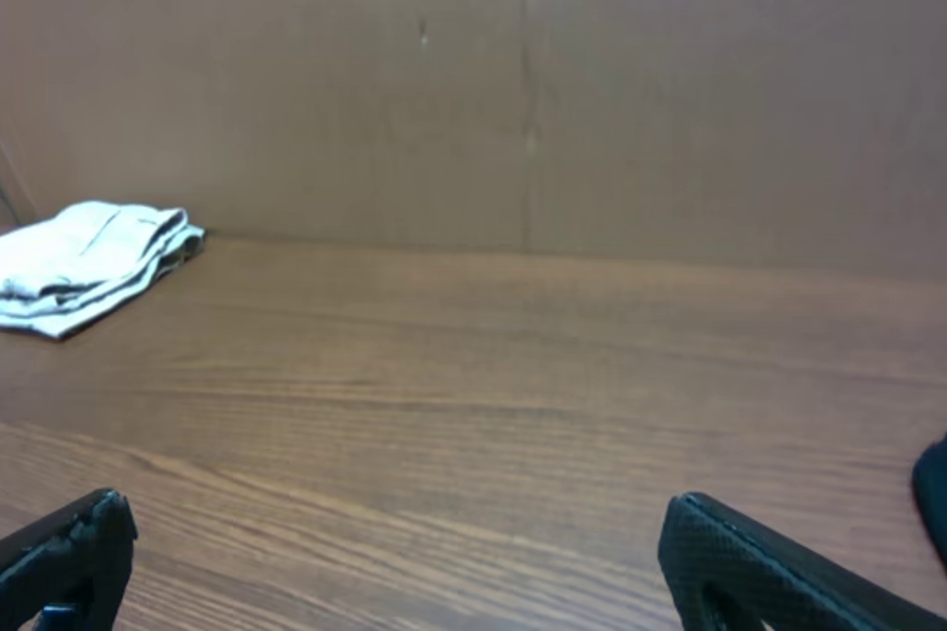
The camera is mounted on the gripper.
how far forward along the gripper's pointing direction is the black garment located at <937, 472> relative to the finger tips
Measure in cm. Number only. 19.4
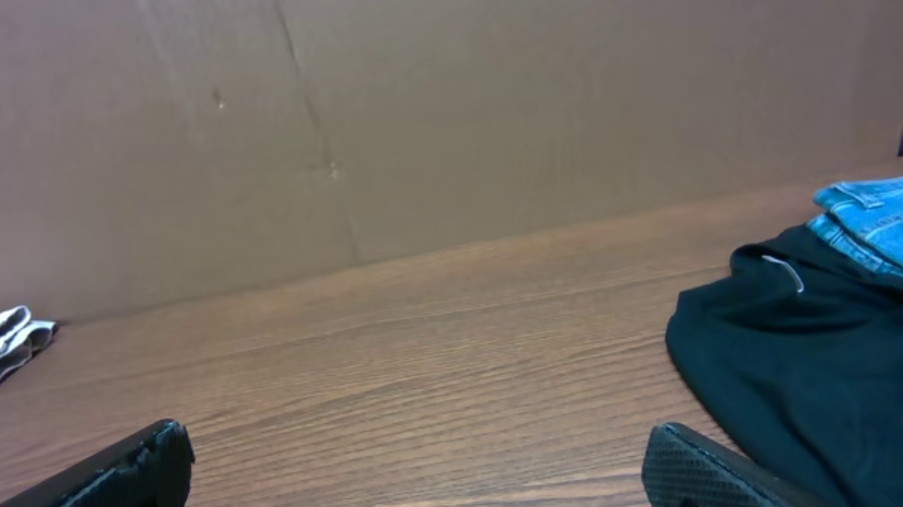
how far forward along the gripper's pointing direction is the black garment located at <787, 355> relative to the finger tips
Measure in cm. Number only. 19.6
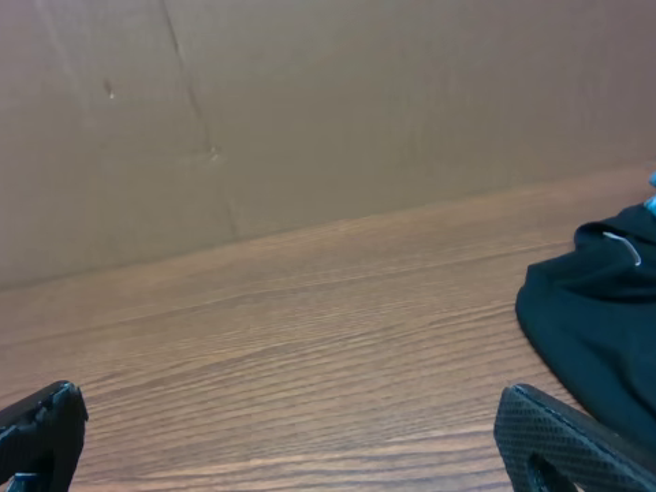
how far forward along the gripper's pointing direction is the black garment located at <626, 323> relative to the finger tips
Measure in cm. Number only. 19.6
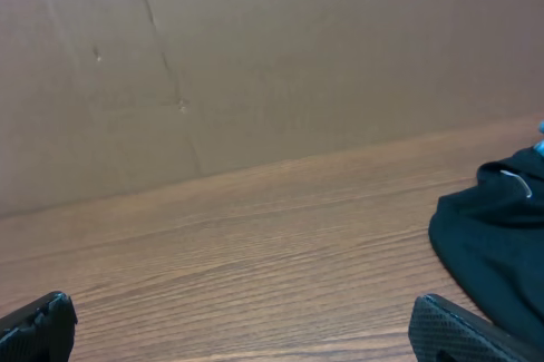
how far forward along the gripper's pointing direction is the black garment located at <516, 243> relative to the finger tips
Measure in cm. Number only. 19.7
